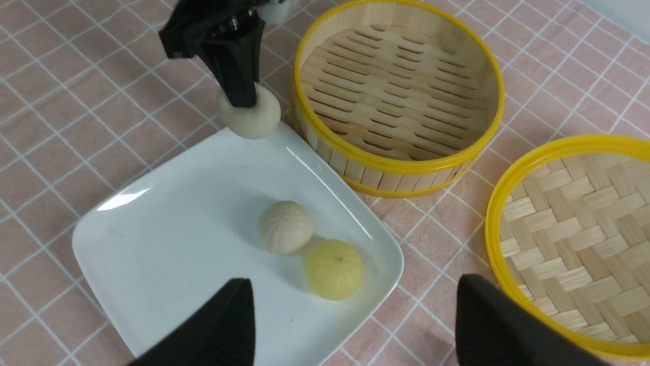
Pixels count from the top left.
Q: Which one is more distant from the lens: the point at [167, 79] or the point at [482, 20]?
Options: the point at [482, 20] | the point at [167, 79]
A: the point at [482, 20]
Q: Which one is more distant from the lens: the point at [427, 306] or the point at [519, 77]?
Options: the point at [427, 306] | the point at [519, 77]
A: the point at [519, 77]
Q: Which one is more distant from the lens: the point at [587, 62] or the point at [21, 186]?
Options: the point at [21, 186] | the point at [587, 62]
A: the point at [587, 62]
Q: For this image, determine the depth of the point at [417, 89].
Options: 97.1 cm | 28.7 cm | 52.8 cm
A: 52.8 cm
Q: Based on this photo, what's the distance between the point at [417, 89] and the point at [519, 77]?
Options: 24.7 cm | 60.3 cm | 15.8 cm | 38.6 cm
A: 15.8 cm
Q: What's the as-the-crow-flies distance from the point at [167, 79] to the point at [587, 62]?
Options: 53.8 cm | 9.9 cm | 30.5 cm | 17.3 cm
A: 53.8 cm
